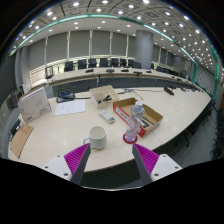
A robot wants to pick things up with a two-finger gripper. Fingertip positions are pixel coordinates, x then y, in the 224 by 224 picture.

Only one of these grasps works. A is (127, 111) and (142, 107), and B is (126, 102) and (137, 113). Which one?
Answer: A

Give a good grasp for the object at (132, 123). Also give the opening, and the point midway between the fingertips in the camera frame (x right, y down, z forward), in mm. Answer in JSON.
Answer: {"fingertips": [[126, 109], [144, 108]], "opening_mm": 86, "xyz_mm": [99, -11, 365]}

